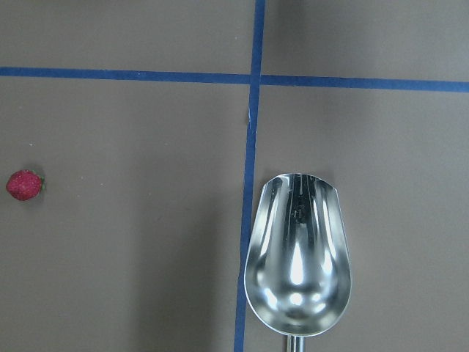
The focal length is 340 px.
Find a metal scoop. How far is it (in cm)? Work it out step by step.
Position in the image: (296, 252)
Endpoints: (245, 262), (349, 262)
Apparent size = 349 - 245 = 104 px
True size ≈ 9.8 cm
Distance from the camera = focal length · true size / apparent size = 340 · 9.8 / 104 = 32.0 cm
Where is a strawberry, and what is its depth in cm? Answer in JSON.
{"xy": [25, 185], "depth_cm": 34.6}
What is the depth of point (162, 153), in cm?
35.8
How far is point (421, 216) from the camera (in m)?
0.34
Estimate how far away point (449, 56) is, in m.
0.33
